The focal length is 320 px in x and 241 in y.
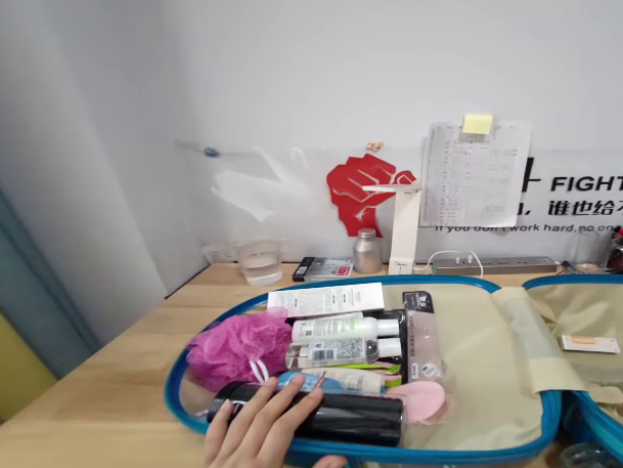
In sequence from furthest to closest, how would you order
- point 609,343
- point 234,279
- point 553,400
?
point 234,279 → point 609,343 → point 553,400

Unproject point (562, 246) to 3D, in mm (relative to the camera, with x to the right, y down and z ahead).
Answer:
(591, 46, 656)

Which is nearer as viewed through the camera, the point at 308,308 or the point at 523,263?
the point at 308,308

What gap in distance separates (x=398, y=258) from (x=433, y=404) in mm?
408

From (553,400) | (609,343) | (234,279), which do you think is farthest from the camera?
(234,279)

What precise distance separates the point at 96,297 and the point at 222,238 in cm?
27.3

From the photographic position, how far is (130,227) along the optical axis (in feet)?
2.379

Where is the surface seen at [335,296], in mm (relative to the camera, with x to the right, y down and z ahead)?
(39, 123, 504)

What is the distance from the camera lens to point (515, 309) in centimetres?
38.9

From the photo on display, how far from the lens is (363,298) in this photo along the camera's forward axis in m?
0.495

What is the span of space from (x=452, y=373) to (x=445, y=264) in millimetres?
381

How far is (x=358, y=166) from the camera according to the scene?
26.52 inches

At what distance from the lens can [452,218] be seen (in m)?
0.687

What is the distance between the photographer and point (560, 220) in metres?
0.630

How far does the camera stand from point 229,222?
35.82 inches

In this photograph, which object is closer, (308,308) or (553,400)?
(553,400)

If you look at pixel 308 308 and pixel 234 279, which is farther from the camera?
pixel 234 279

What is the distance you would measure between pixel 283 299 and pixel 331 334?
4.18 inches

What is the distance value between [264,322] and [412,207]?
1.303 ft

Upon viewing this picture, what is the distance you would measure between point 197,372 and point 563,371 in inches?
16.26

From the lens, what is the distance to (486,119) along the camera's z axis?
534 mm

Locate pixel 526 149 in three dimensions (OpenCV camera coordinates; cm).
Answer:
(42.7, -22.5, 55.2)

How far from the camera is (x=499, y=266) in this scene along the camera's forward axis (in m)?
0.706
